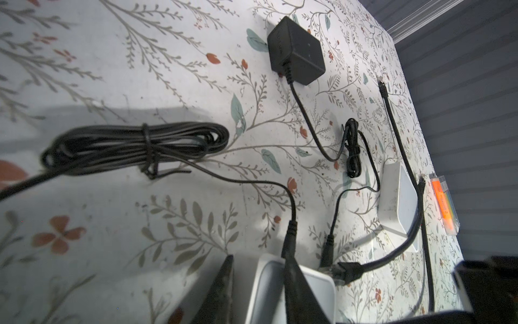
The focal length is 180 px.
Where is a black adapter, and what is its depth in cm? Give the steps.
Position in the image: (294, 47)
Edge pixels: (269, 34), (321, 75)
Size in the image = √((321 − 269)² + (75 − 34)²) = 66 px
Real size ≈ 5.9 cm
Distance = focal length × real size / size in the image = 180 × 5.9 / 66 = 16.1 cm
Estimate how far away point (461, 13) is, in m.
0.51
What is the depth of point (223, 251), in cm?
10.2
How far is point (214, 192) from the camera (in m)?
0.11
